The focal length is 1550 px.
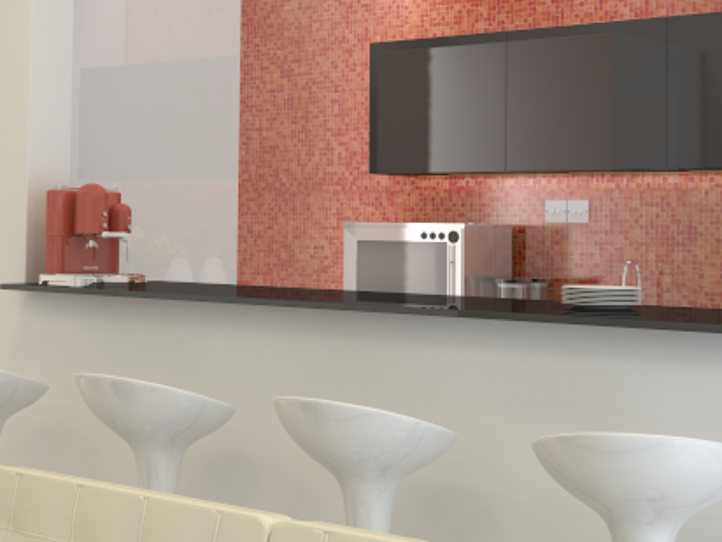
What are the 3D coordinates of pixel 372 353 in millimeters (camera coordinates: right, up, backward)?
(28, -221, -4287)

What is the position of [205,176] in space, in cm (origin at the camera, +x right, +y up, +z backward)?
(-61, 37, -613)

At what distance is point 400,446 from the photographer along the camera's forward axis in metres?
3.67

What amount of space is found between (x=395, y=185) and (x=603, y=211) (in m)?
1.22

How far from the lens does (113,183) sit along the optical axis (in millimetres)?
5737

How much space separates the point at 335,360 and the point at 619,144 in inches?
116

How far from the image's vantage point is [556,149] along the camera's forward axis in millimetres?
7120

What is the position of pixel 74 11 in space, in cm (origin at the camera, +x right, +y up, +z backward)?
(-104, 95, -555)

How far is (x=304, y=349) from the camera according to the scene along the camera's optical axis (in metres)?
4.44

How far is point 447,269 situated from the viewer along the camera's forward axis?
736cm

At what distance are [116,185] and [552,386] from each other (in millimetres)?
2356

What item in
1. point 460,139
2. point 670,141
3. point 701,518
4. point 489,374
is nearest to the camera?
point 701,518

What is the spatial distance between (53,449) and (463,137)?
302 centimetres

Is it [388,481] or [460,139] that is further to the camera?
[460,139]

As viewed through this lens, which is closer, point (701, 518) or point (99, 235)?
point (701, 518)

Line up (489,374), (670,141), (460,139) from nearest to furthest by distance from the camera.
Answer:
(489,374)
(670,141)
(460,139)

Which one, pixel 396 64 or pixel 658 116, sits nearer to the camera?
pixel 658 116

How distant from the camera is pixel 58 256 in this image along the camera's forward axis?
16.5ft

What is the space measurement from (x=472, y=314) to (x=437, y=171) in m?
3.62

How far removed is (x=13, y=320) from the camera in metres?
5.24

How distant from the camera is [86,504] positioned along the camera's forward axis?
2914mm

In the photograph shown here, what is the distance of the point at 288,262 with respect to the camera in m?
8.58

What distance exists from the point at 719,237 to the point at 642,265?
39 centimetres
